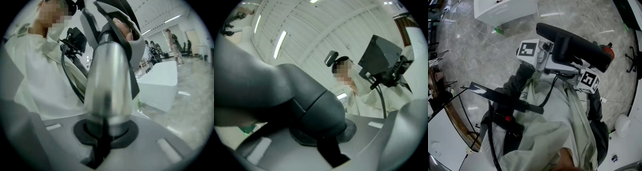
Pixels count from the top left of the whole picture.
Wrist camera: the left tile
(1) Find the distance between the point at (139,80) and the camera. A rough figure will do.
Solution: about 97 centimetres
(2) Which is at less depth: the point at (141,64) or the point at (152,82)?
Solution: the point at (152,82)
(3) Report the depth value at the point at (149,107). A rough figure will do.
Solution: about 83 centimetres
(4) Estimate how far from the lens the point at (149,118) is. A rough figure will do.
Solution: about 66 centimetres
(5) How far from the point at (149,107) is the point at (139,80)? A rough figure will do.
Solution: about 64 centimetres
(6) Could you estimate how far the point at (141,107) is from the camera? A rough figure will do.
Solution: about 97 centimetres
